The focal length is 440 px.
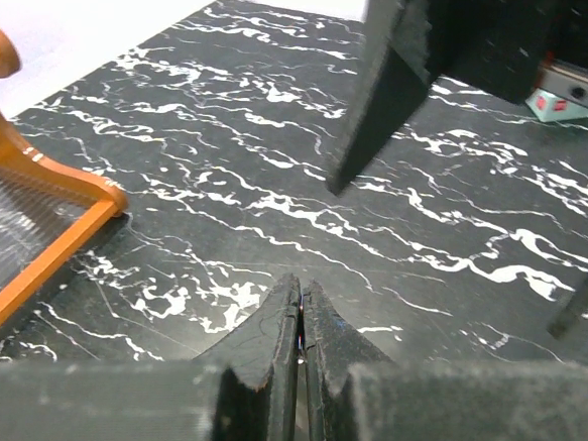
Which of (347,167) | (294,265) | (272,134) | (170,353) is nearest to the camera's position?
(347,167)

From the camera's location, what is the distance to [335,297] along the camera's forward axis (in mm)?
331

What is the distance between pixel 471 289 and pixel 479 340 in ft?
0.142

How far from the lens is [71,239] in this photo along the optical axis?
36.6 cm

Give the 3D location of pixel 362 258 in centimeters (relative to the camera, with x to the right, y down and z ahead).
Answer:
(5.6, 3.1, 35.4)

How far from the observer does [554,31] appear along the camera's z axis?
0.148 m

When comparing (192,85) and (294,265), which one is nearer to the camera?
(294,265)

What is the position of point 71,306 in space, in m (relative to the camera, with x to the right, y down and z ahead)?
(-0.177, 0.068, 0.348)

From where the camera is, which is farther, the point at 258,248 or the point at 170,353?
the point at 258,248

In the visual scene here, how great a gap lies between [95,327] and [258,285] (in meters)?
0.127

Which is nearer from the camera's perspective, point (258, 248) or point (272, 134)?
point (258, 248)

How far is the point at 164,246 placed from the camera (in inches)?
15.10

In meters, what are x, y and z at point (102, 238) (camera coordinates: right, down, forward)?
(-0.173, 0.017, 0.397)

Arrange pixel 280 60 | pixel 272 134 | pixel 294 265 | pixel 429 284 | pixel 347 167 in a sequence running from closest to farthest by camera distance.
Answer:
pixel 347 167, pixel 429 284, pixel 294 265, pixel 272 134, pixel 280 60

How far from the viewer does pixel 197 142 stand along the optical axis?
489 mm

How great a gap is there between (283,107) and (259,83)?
0.071 m

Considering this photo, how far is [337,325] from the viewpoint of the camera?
9.7cm

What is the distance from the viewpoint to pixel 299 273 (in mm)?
350

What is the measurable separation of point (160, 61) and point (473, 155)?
17.88 inches

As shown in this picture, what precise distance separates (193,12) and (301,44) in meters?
0.245

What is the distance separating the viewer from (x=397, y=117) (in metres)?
0.174

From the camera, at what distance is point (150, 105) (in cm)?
55.4

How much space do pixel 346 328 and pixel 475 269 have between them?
274 millimetres
